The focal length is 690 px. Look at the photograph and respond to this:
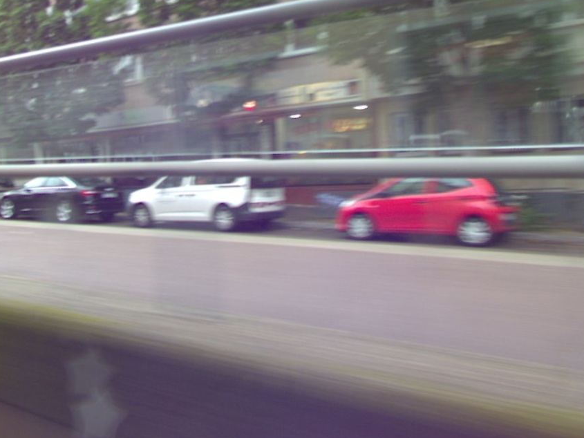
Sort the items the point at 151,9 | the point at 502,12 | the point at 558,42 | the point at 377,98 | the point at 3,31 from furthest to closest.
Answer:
the point at 3,31, the point at 558,42, the point at 502,12, the point at 151,9, the point at 377,98

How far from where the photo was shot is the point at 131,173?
7.28 feet

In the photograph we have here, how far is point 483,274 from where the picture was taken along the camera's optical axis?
917 centimetres

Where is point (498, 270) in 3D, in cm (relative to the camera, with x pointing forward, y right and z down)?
(984, 267, 64)

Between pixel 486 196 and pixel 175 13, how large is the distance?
12.6 metres

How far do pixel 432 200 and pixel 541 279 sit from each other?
554 centimetres

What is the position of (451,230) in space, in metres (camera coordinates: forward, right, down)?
(14.18, 3.02, 0.18)

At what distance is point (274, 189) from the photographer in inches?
689

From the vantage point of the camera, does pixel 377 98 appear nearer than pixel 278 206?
Yes

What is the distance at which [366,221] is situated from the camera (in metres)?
15.2

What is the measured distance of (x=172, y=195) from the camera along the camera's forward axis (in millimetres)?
17640

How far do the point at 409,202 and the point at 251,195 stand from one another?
394 centimetres

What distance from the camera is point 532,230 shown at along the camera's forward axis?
1554 centimetres

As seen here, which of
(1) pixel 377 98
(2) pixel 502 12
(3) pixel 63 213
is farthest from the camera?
(3) pixel 63 213

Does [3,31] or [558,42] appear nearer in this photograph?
[558,42]

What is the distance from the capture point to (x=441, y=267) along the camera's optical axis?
1030 cm

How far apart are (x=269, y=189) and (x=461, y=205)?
4.99 metres

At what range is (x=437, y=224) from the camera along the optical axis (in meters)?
14.3

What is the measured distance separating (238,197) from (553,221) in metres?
6.74

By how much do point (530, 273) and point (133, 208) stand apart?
11.5 meters

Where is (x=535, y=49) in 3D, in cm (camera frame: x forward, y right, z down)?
(1617, 529, -369)

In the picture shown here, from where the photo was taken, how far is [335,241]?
4052 mm

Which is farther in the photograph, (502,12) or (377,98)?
(502,12)
